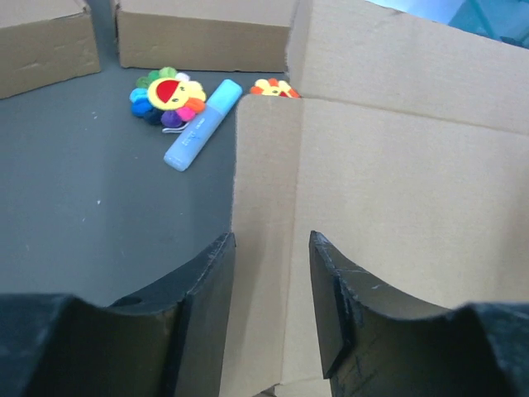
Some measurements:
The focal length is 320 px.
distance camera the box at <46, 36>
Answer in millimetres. Around 254 mm.
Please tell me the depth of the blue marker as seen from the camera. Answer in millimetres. Around 298 mm.
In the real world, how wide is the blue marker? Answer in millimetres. Around 23 mm.
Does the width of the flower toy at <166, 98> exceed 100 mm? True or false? False.
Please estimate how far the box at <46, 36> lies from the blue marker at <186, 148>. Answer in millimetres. Around 137 mm.
